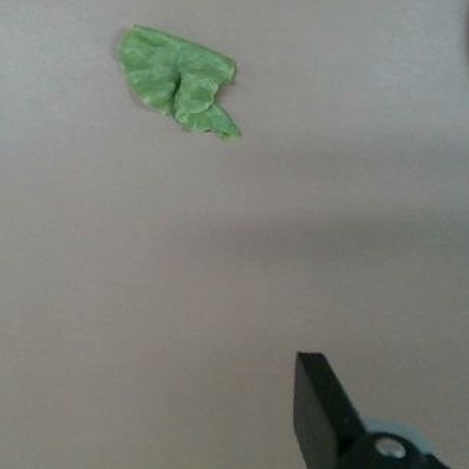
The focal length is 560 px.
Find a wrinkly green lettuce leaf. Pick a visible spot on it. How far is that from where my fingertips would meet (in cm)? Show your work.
Where the fingertips would meet: at (130, 380), depth ≈ 16.4 cm
Wrinkly green lettuce leaf: at (172, 73), depth ≈ 56.5 cm
Ahead = object depth − fingertip depth = 56.5 − 16.4 = 40.1 cm
Right of the fingertips ≈ 1.7 cm
Down from the fingertips ≈ -15.7 cm
Straight-line distance = √(ahead² + right² + down²) = √(40.1² + 1.7² + (-15.7)²) = 43.1 cm
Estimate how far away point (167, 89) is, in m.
0.566
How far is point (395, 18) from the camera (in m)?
0.569
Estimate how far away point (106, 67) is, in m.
0.571
